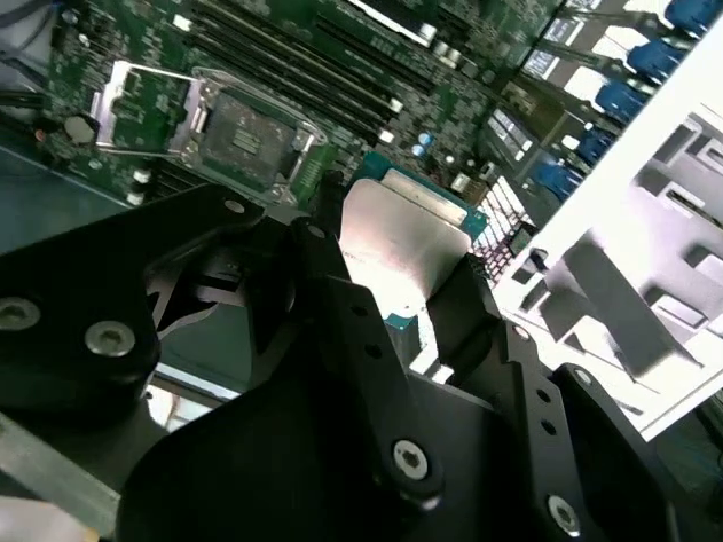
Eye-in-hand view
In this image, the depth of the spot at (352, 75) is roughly 307 mm.
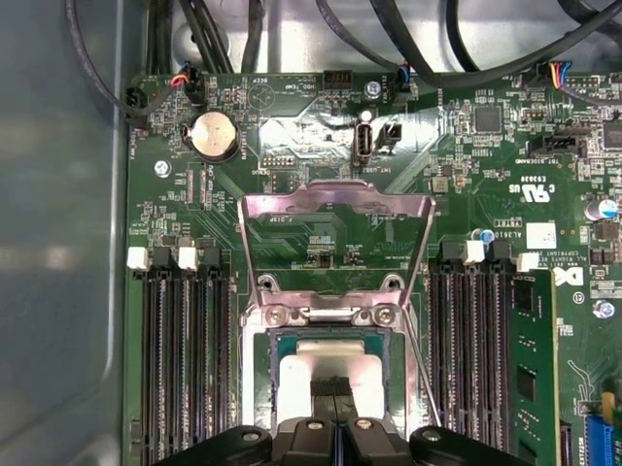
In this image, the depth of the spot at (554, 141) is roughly 164 mm.
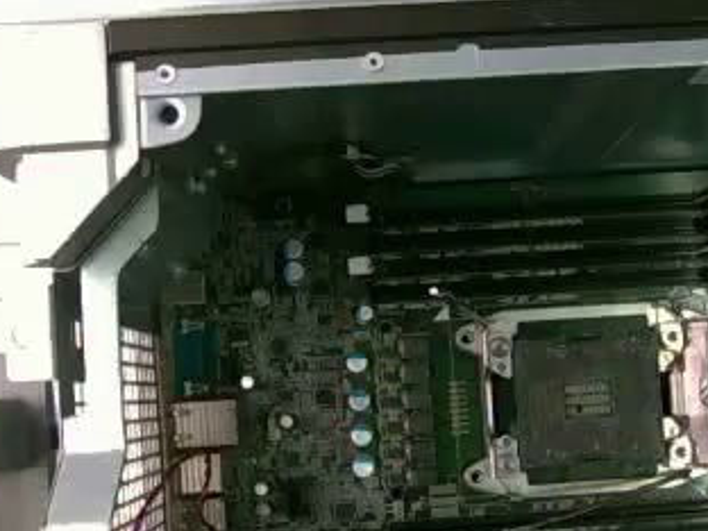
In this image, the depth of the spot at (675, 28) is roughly 221 mm.
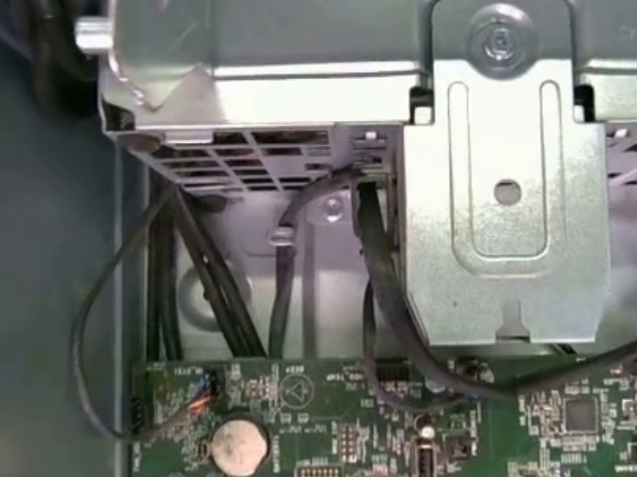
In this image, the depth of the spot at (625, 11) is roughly 149 mm.
